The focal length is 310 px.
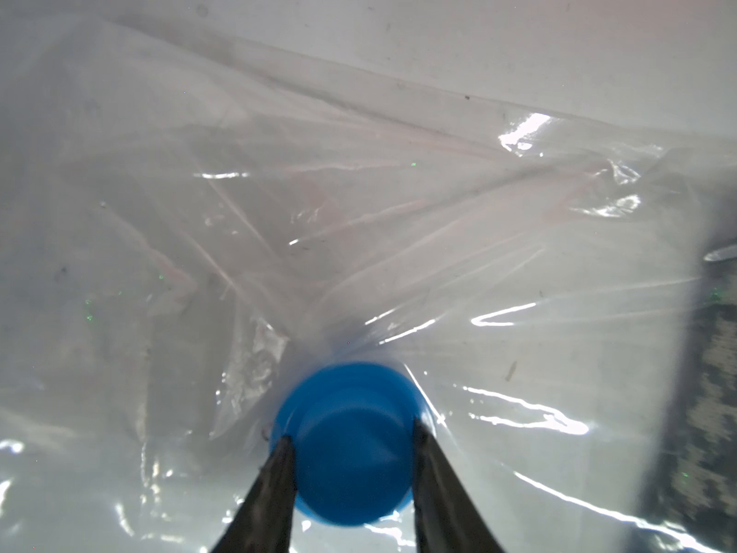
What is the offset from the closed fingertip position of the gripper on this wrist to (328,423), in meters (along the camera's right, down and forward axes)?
(-0.006, -0.012, -0.012)

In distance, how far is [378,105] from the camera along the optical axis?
109mm

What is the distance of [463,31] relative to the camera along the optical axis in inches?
4.54

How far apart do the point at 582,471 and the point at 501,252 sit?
0.311 feet

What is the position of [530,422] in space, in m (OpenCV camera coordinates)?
(0.065, 0.055, 0.130)

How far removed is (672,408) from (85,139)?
0.811 ft

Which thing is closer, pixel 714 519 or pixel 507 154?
pixel 507 154

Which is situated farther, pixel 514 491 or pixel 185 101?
pixel 514 491

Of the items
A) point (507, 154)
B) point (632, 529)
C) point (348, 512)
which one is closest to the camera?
point (348, 512)

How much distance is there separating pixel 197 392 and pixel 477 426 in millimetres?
104

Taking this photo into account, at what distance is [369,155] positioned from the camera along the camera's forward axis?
0.109 m

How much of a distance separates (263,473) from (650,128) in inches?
7.36

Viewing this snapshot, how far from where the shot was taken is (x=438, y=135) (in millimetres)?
114

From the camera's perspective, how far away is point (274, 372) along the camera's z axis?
106 mm

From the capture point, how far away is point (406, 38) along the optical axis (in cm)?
11.0

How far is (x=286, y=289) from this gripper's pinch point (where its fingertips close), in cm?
5.1

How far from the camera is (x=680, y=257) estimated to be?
143 millimetres

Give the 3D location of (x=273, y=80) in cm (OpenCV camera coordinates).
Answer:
(-3.2, -6.1, 10.0)

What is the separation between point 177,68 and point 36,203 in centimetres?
5.7

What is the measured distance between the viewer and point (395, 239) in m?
0.112

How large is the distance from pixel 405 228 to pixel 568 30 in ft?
0.331

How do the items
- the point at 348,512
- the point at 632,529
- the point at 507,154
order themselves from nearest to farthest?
the point at 348,512, the point at 507,154, the point at 632,529

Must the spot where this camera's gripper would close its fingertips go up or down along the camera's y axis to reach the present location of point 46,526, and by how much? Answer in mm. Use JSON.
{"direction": "down", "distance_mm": 24}

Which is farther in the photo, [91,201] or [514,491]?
[514,491]

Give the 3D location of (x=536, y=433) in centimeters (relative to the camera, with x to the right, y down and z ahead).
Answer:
(6.7, 5.9, 13.1)

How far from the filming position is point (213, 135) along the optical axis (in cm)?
9.7

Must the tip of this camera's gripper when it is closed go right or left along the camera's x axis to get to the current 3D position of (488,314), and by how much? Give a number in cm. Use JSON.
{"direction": "right", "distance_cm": 5.1}
